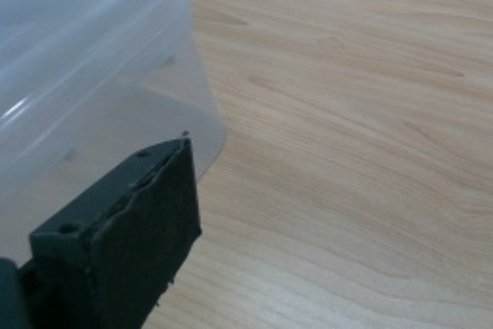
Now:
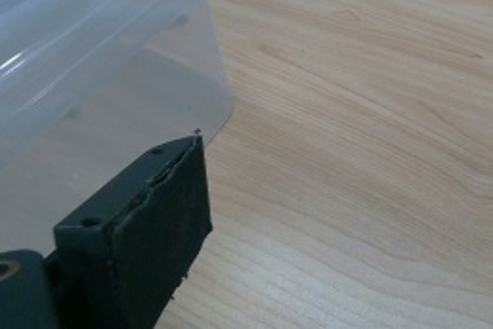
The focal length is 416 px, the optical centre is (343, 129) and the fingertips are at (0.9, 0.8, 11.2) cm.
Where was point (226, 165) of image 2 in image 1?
[220, 195]
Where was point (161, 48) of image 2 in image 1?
[153, 85]
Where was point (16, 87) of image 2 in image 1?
[16, 135]
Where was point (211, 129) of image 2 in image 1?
[204, 159]
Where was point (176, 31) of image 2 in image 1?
[167, 70]
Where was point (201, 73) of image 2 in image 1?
[192, 108]
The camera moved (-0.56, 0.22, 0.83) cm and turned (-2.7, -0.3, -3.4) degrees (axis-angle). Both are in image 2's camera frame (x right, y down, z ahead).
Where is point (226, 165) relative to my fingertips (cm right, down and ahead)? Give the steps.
Match in image 1: (220, 195)
Lens distortion: small
Without the rotation = (220, 195) rotated by (2.7, 0.3, 3.4) degrees = (220, 168)
Shift in x = 220 − 226 = -6 px, too small to triangulate
Depth ≈ 23.4 cm
Right of the camera = (x − centre x) × depth ÷ focal length = (226 − 343) × 23.4 ÷ 416 = -6.6 cm
Down from the camera = (y − centre y) × depth ÷ focal length = (165 − 129) × 23.4 ÷ 416 = 2.0 cm
Offset = (right, down, depth) − fingertips = (-6.6, 2.0, 23.4) − (0.9, 0.8, 11.2) = (-7.5, 1.2, 12.2) cm
If I closed now, would that point be between the fingertips? no
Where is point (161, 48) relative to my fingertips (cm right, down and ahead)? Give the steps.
Match in image 1: (153, 85)
Lens distortion: small
Without the rotation = (153, 85) rotated by (2.7, 0.3, 3.4) degrees = (158, 54)
Shift in y = 54 − 48 = 6 px, too small to triangulate
Depth ≈ 18.0 cm
Right of the camera = (x − centre x) × depth ÷ focal length = (161 − 343) × 18.0 ÷ 416 = -7.9 cm
Down from the camera = (y − centre y) × depth ÷ focal length = (48 − 129) × 18.0 ÷ 416 = -3.5 cm
Offset = (right, down, depth) − fingertips = (-7.9, -3.5, 18.0) − (0.9, 0.8, 11.2) = (-8.8, -4.3, 6.8) cm
If I closed now, would that point be between the fingertips? no
